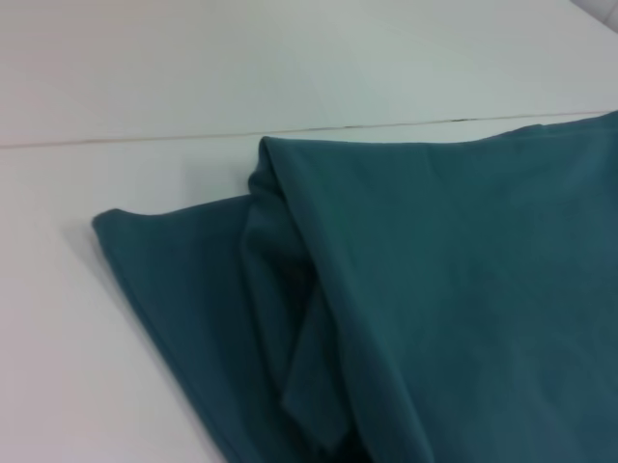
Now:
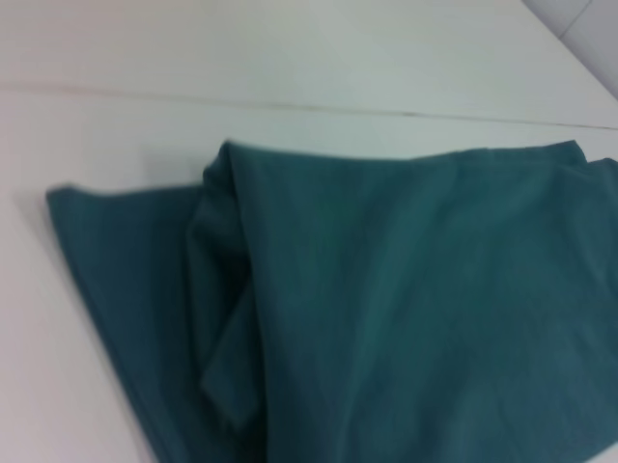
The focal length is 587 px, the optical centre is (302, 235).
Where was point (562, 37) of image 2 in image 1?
[607, 19]
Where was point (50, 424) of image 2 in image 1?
out of view
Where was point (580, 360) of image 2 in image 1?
out of view
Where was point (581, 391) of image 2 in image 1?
out of view
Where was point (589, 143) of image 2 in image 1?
out of view
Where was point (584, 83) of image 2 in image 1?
out of view
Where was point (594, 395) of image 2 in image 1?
out of view
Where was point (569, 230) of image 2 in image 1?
out of view
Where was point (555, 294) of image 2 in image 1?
out of view
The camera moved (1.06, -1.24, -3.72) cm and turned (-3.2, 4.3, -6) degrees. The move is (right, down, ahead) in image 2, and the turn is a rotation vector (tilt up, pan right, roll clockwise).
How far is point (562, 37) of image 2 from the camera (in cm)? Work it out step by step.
Same point in image 1: (607, 19)
Lens distortion: small
Without the rotation = (607, 19) rotated by (3.2, -4.3, 6) degrees = (581, 20)
Parallax in x = 581 - 562 = 19 px
Pixels from centre = 581 - 302 = 279 px
Depth = (focal length * move right - pixels from centre * move ahead) / parallax = (587 * 1.06 - 279 * (-3.72)) / 19 = (622.22 - (-1037.88)) / 19 = 1660.1 / 19 = 87.4 cm
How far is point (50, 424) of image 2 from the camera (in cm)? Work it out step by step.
Same point in image 1: out of view, so can't triangulate
Depth ~ 21.9 cm
